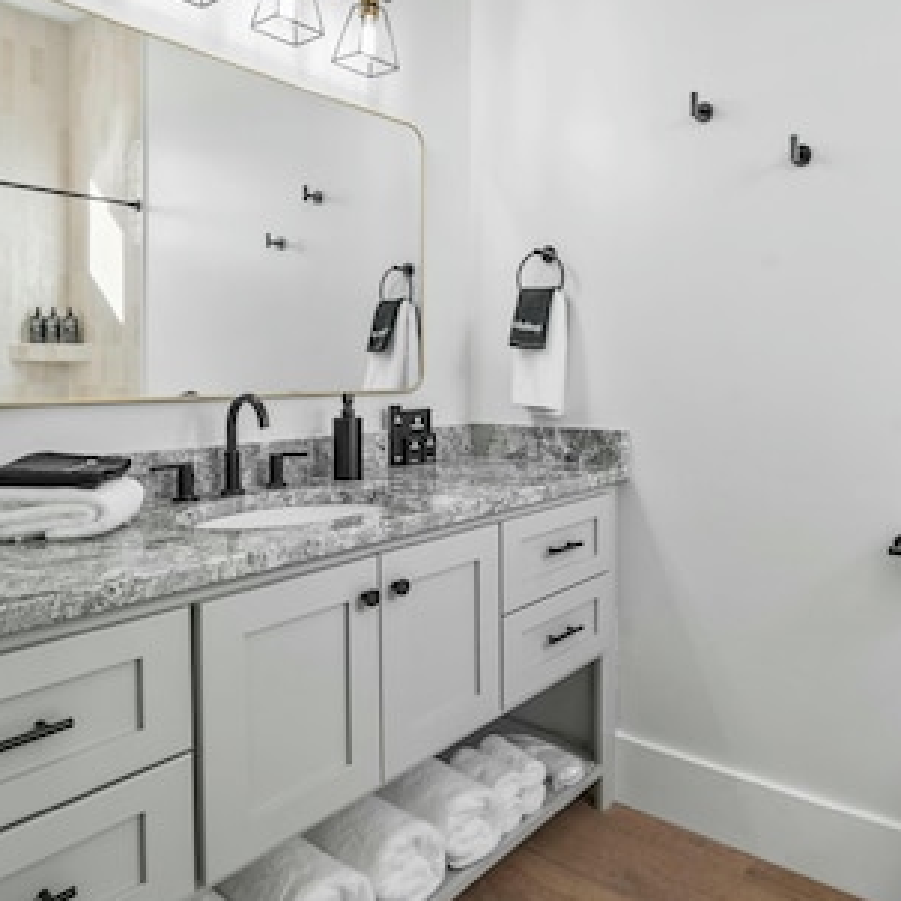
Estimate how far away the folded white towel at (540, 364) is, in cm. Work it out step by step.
Opposite edges: (553, 291), (552, 415)
Real size ≈ 34.5 cm
Apparent size = √((553 − 552)² + (415 − 291)²) = 124 px
Focal length ≈ 790 px
Depth = focal length × real size / apparent size = 790 × 34.5 / 124 = 219.8 cm
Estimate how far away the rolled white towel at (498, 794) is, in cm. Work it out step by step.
Opposite edges: (458, 748), (517, 827)
Real size ≈ 23.0 cm
Apparent size = √((517 − 458)² + (827 − 748)²) = 99 px
Depth = focal length × real size / apparent size = 790 × 23.0 / 99 = 183.5 cm
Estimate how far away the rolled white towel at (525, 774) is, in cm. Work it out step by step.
Opposite edges: (490, 733), (535, 814)
Real size ≈ 22.4 cm
Apparent size = √((535 − 490)² + (814 − 733)²) = 93 px
Depth = focal length × real size / apparent size = 790 × 22.4 / 93 = 190.3 cm
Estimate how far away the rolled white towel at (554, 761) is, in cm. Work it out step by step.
Opposite edges: (518, 732), (566, 788)
Real size ≈ 19.0 cm
Apparent size = √((566 − 518)² + (788 − 732)²) = 74 px
Depth = focal length × real size / apparent size = 790 × 19.0 / 74 = 202.8 cm
